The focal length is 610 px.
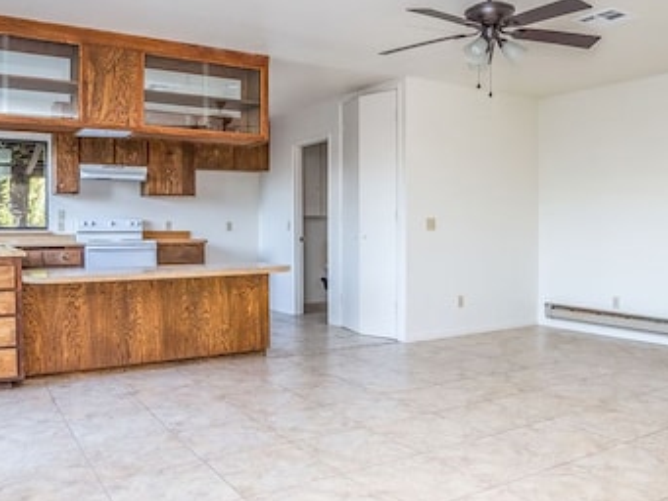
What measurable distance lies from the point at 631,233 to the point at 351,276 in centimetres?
280

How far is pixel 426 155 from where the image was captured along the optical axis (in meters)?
5.90

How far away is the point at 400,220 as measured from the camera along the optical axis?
5.82 metres

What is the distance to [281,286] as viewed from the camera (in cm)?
784

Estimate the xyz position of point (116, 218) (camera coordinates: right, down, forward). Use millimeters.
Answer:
(-2505, -377, 6992)

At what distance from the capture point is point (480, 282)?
637cm

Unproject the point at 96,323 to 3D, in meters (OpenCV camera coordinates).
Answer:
(-1.74, 0.54, 4.47)

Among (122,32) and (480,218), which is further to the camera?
(480,218)

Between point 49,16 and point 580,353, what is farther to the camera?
point 580,353

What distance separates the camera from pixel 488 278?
642cm

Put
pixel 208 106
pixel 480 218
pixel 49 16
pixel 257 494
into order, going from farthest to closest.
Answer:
1. pixel 480 218
2. pixel 208 106
3. pixel 49 16
4. pixel 257 494

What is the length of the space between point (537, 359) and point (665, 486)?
98.1 inches

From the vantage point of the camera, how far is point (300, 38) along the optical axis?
455 cm

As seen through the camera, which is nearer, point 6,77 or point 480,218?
point 6,77

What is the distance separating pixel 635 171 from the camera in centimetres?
589

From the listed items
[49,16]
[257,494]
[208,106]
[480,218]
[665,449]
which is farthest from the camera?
[480,218]

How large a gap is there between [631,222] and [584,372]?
6.72ft

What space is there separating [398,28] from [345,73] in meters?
1.31

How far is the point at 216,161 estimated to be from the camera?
762 centimetres

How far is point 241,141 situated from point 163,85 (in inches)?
31.4

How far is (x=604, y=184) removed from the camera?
6177 millimetres

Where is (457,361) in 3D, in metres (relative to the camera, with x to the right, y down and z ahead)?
(1.02, 0.91, 5.02)

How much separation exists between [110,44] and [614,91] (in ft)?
15.5
